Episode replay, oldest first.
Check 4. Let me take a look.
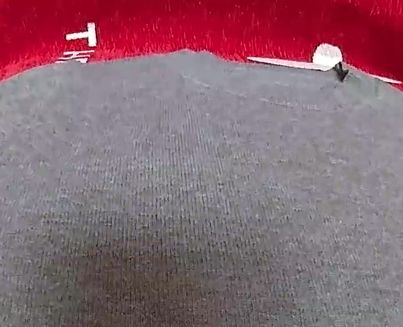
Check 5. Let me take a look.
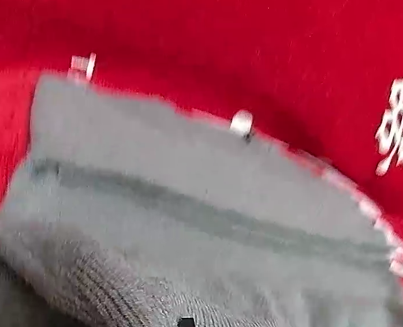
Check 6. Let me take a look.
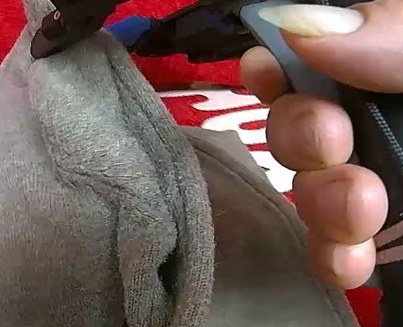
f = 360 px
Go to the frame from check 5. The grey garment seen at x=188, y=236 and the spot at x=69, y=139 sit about 12.2 centimetres from each other.
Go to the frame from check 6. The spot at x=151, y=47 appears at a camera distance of 16.8 centimetres.
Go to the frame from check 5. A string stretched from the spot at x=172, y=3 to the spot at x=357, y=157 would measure 40.5 centimetres.
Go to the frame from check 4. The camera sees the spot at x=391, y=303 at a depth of 11.8 centimetres.
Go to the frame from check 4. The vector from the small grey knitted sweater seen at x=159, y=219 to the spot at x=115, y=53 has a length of 23.9 centimetres.
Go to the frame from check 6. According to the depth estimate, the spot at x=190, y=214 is 11.3 centimetres from the camera.
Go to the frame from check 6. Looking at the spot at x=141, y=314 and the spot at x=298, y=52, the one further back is the spot at x=141, y=314.
